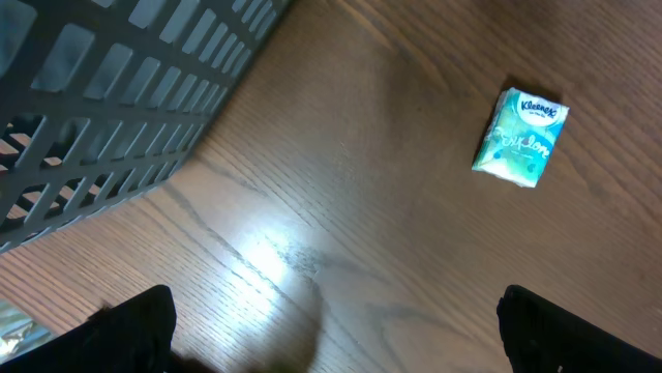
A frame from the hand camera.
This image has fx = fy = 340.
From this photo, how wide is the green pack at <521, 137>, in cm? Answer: 5.6 centimetres
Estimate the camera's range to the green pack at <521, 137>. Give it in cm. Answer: 28.2 centimetres
